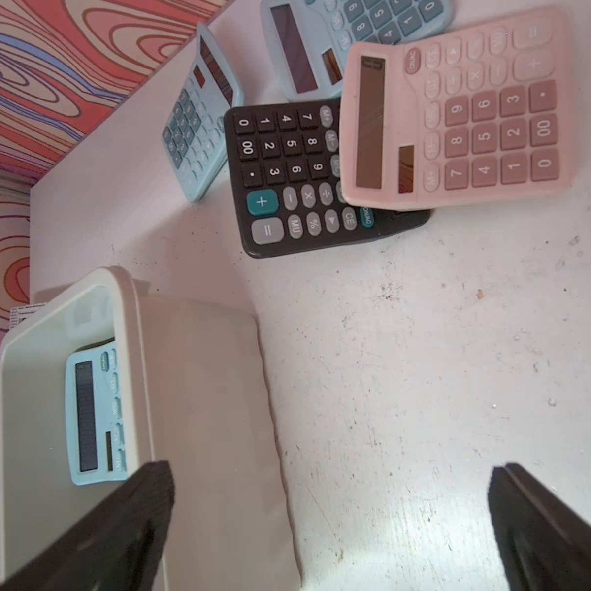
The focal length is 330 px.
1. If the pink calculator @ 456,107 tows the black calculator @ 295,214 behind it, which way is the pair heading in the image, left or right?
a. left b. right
b. right
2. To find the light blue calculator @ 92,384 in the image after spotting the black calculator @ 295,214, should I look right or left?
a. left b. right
a. left
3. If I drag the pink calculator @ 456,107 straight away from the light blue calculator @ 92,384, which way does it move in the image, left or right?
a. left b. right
b. right
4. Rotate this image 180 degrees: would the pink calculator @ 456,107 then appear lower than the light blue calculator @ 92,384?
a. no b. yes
b. yes
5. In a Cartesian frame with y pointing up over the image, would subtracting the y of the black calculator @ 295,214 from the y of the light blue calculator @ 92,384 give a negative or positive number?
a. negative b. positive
a. negative
